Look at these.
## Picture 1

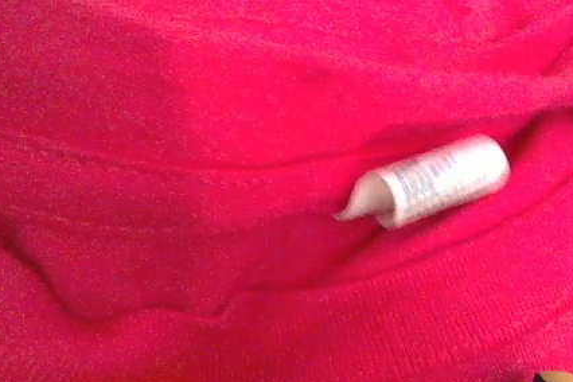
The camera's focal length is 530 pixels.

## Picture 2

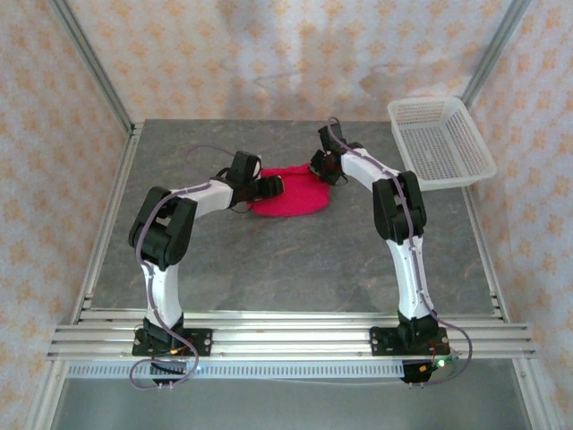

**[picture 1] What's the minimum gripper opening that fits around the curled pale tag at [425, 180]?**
Looks like 1.2 cm.

